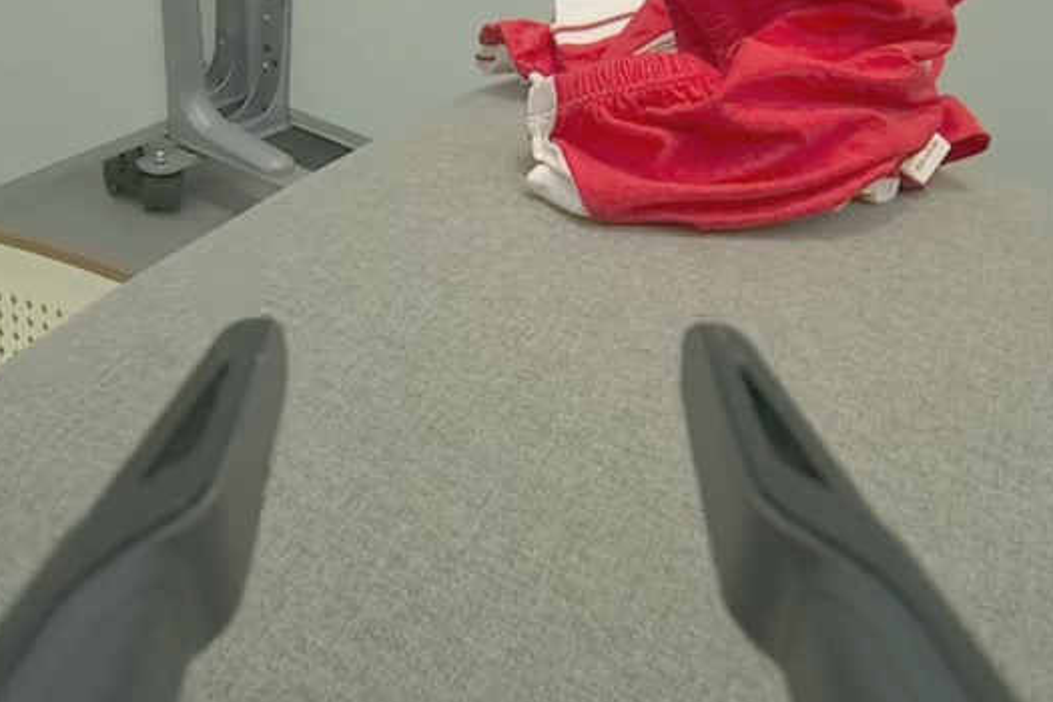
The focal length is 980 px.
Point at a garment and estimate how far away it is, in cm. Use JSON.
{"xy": [765, 65], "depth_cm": 37.7}
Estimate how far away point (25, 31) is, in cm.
84.2
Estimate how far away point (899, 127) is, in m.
0.396
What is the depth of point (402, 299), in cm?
34.1
